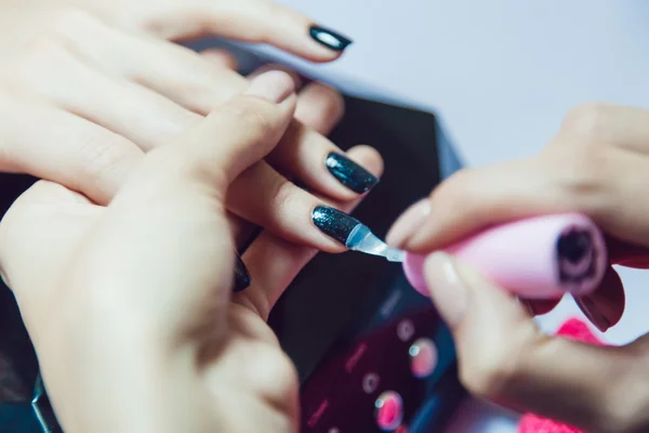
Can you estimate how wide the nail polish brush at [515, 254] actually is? 1.7cm
